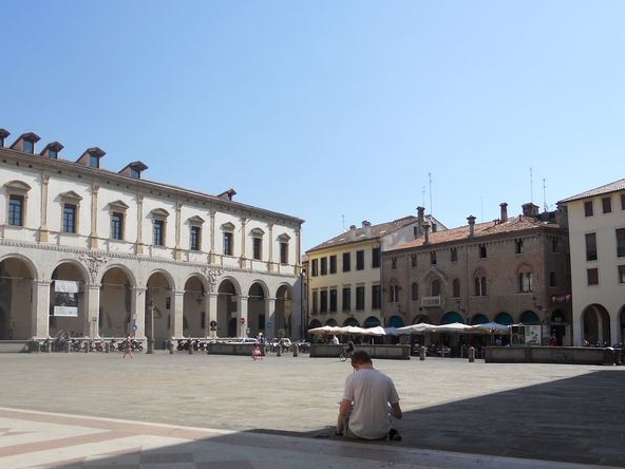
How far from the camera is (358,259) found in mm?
60749

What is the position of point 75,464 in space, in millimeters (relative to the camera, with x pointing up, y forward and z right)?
(-2217, 5759, -2289)

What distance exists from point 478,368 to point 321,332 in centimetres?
2372

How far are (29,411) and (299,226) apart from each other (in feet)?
179

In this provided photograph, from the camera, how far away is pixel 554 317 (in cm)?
4478

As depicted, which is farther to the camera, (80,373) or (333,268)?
(333,268)

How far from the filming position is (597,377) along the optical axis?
63.9 ft

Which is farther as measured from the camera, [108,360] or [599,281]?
[599,281]

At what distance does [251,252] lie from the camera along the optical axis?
58.9 meters

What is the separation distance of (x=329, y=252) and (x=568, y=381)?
4743 cm

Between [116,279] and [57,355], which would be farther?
[116,279]

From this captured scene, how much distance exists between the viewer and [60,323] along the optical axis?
1774 inches

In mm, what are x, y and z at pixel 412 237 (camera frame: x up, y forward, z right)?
(-292, 60442, 9832)

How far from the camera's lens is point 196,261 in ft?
176

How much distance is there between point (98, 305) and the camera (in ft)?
150

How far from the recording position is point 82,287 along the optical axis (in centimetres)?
4534

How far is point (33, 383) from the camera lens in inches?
616

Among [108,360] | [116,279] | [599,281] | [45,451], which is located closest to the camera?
[45,451]

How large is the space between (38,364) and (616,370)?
925 inches

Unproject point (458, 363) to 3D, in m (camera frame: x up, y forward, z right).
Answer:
(-6.40, 30.02, 7.23)

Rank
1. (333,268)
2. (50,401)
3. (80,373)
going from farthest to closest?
(333,268) → (80,373) → (50,401)

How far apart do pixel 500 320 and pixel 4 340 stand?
3558 centimetres

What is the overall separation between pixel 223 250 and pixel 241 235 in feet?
8.90
